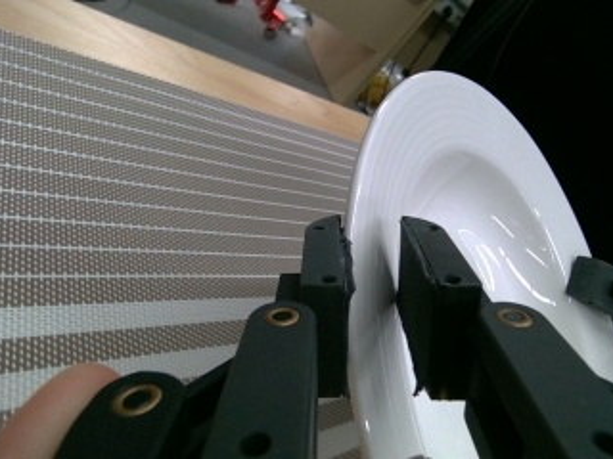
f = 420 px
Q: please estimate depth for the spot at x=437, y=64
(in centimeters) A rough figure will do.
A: 139
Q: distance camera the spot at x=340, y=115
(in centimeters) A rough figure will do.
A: 39
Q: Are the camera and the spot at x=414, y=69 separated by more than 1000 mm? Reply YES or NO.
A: YES
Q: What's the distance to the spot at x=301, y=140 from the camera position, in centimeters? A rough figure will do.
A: 32
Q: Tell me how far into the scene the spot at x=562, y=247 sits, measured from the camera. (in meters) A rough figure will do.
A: 0.22
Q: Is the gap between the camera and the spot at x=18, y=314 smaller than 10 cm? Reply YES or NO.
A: NO
